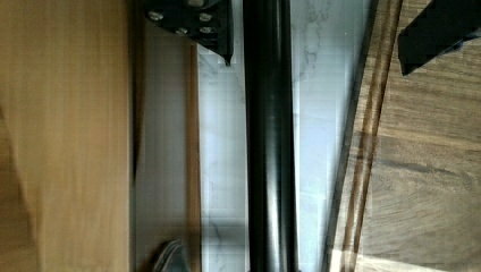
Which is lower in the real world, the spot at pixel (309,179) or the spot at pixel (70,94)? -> spot at pixel (309,179)
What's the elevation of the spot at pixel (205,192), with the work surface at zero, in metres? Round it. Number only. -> 0.00
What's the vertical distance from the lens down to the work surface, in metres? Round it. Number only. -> 0.23
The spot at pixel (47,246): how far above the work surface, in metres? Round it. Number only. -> 0.13
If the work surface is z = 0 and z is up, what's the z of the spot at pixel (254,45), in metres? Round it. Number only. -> 0.08
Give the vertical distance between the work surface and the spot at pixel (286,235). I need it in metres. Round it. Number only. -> 0.08
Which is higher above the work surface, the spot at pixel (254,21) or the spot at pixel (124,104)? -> spot at pixel (124,104)
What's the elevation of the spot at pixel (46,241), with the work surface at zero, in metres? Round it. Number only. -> 0.13
